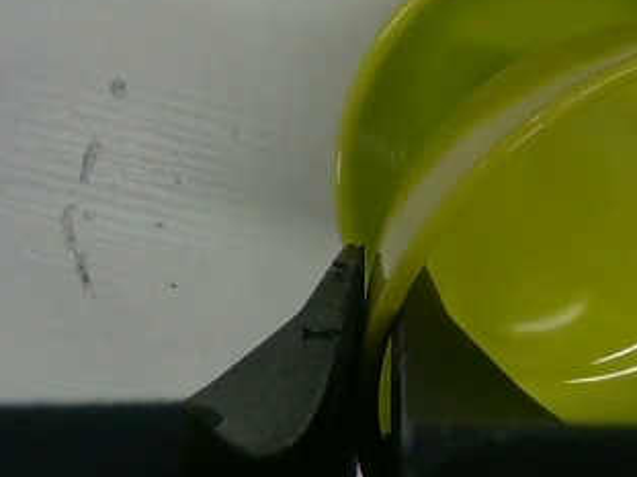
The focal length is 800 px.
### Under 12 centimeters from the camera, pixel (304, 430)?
yes

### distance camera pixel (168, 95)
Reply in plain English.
Close to 22.2 centimeters.

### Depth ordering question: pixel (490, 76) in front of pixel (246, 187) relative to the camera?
yes

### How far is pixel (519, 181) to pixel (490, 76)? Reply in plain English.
Straight line: 2.6 centimeters.

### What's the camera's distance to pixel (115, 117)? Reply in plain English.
Its depth is about 22.4 centimeters.

